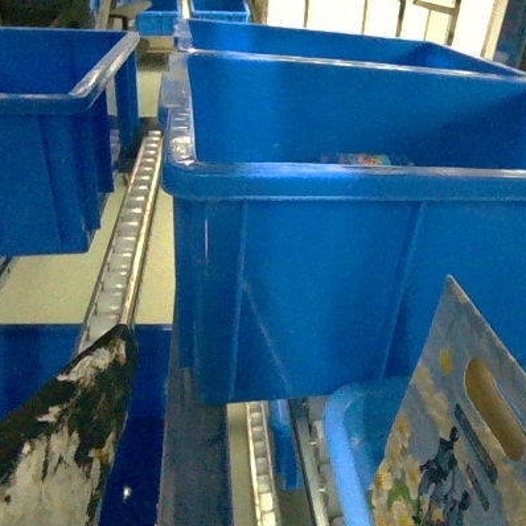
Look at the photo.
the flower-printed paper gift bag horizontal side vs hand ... Right
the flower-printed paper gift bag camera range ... 22.3 cm
